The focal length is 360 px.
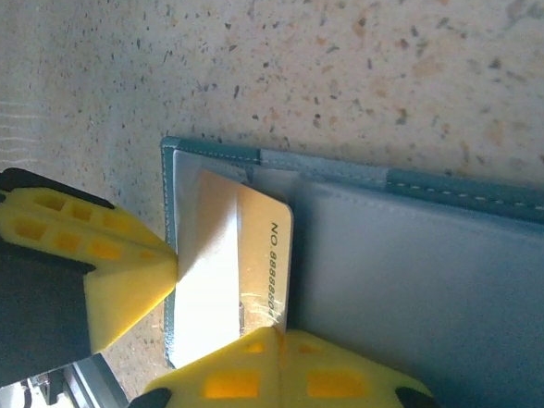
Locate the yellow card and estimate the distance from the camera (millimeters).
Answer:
(262, 256), 102 millimeters

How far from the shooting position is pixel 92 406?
0.258 metres

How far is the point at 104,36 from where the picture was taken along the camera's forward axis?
7.39 inches

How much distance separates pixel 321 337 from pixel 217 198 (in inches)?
2.11

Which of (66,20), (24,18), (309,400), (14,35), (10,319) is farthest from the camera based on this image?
(14,35)

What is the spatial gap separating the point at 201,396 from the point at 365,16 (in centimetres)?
8.9

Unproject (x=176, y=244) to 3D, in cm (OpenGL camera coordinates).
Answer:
(-3.8, -1.6, -14.6)

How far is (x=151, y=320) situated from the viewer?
180 mm

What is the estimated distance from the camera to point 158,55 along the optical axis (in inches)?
6.02

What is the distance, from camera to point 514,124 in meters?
0.067

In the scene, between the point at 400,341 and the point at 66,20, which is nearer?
the point at 400,341

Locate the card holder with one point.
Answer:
(424, 294)

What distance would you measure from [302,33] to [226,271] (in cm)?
7.5

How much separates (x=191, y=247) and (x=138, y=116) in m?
0.075

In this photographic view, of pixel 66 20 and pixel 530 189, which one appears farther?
pixel 66 20

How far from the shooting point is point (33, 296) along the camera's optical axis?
0.107 meters

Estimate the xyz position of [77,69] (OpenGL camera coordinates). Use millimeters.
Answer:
(-116, 80, -218)

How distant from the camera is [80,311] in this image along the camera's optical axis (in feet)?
0.373

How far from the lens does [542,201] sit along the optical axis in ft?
0.212
